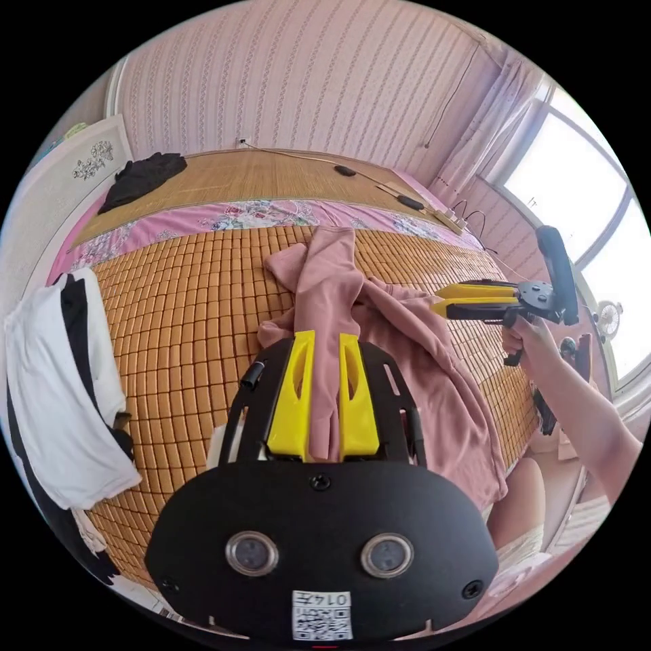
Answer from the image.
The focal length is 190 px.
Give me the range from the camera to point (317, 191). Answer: 62.7 cm
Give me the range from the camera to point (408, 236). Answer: 61.7 cm
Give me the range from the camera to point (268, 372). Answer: 8.8 cm
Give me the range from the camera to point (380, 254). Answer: 50.4 cm
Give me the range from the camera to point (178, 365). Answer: 24.9 cm
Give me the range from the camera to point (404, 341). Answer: 35.7 cm
